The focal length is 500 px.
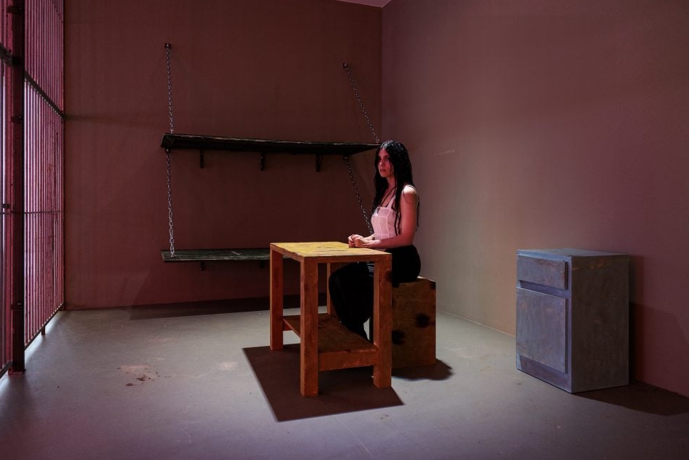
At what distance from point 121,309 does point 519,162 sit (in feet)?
13.4

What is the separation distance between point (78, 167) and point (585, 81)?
15.3ft

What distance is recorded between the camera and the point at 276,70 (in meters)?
5.79

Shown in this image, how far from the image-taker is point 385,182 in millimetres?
3498

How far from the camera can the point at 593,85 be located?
3.27 meters

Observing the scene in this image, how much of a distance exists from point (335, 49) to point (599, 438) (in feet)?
16.7

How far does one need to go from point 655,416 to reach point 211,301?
4.31 meters

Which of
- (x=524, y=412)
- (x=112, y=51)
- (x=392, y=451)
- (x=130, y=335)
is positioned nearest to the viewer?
(x=392, y=451)

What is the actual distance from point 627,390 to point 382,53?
15.7 ft

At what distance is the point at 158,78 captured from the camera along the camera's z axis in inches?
210

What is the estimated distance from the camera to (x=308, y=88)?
5.93 meters

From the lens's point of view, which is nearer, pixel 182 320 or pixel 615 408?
pixel 615 408

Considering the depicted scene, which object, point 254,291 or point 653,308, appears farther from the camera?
point 254,291

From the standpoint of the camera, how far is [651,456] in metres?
2.05

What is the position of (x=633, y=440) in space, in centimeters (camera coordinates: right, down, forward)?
(129, 94, 220)

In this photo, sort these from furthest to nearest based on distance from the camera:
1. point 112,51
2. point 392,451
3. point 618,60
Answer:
point 112,51, point 618,60, point 392,451

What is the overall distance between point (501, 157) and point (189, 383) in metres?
3.00

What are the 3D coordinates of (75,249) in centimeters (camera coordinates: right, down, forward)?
(-274, 20, 508)

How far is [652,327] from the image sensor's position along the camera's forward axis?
9.52ft

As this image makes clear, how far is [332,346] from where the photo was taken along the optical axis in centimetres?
291

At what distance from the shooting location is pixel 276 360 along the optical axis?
340 cm

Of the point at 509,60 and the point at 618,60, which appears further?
the point at 509,60

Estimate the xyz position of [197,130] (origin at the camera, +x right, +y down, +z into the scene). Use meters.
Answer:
(-1.62, -1.09, 5.48)
